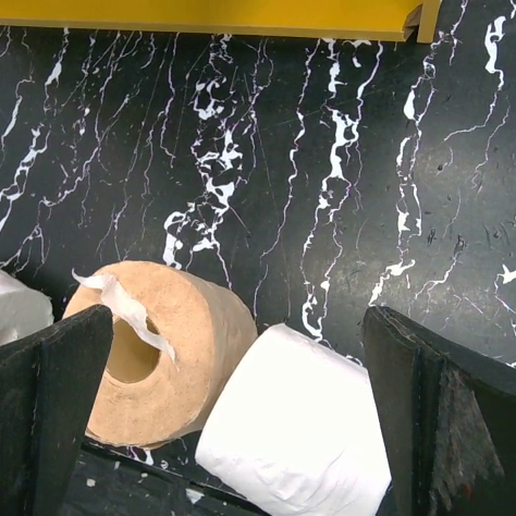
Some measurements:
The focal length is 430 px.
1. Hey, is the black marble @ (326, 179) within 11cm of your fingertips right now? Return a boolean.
False
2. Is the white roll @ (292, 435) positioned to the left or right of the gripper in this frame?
It's right for the white roll @ (292, 435).
